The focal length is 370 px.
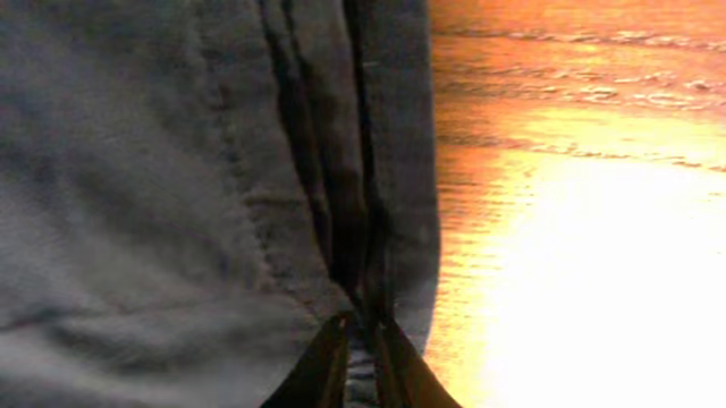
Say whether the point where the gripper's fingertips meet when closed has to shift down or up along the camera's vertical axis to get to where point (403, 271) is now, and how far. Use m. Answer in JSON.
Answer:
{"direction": "up", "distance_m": 0.019}

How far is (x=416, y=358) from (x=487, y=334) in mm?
34

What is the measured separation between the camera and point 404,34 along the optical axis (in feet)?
0.226

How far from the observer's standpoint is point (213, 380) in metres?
0.110

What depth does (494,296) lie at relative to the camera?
0.297 ft

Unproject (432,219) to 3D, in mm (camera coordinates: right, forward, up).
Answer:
(16, 82, -4)

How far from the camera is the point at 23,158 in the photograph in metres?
0.092

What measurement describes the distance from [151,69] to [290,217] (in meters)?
0.044

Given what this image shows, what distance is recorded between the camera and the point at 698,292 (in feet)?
0.265

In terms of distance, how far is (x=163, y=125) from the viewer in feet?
0.275

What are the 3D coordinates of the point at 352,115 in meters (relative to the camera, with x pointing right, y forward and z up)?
(-0.002, 0.075, 0.018)

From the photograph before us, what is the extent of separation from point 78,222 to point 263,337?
58 mm

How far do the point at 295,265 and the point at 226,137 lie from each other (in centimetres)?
3.4

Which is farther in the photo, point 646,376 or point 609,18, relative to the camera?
point 646,376

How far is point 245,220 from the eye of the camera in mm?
89

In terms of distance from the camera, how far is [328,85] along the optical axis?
2.90 inches

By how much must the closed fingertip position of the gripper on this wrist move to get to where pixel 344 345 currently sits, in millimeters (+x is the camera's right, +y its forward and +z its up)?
(-3, -11, 2)

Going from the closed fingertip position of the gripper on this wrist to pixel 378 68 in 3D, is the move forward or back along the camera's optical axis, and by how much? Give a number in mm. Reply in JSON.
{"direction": "back", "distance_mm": 24}

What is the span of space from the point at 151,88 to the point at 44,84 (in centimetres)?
2.7

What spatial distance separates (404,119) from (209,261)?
61mm

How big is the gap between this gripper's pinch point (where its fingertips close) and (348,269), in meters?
0.020

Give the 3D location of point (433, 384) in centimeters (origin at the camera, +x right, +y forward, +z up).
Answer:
(1.2, 6.1, -3.0)

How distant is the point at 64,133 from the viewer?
0.288ft

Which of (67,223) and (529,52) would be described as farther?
(67,223)
